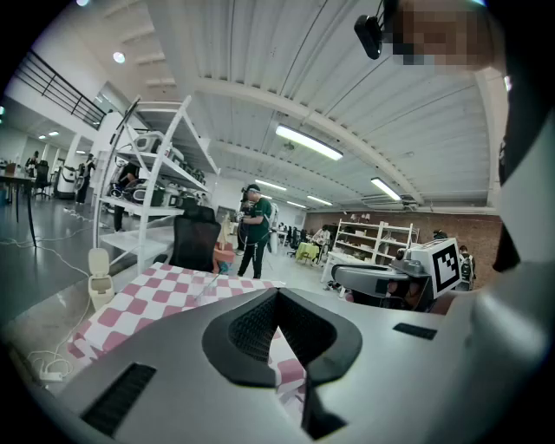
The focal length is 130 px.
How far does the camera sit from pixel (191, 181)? 1.46 m
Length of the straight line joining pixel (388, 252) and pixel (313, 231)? 2.90 m
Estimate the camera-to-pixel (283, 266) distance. 3.63 m
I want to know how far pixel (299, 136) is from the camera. 1.79 m
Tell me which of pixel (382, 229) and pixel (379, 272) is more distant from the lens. pixel (382, 229)
